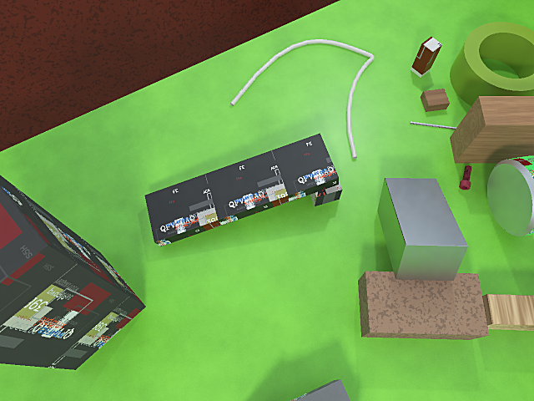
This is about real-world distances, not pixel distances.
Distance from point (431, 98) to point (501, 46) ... 13.0 centimetres
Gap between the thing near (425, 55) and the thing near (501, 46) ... 2.8 centimetres
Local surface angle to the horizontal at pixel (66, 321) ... 90 degrees
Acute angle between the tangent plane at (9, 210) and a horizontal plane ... 0 degrees
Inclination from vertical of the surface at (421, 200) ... 63 degrees
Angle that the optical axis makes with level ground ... 66 degrees
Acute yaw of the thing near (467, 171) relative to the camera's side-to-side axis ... 70 degrees
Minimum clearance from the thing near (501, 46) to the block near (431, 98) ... 2.2 centimetres
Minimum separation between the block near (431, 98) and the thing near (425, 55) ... 3.2 centimetres
